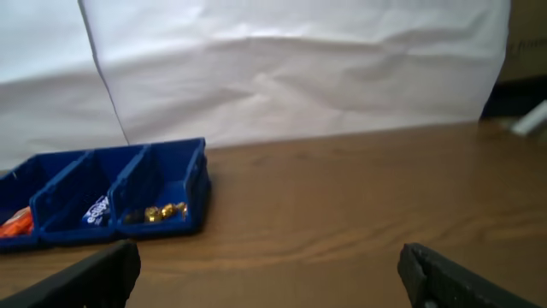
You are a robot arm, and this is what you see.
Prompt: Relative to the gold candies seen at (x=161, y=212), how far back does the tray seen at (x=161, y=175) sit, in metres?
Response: 0.106

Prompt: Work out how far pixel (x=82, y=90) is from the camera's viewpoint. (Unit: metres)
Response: 0.545

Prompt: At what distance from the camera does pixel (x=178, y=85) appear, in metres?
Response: 0.554

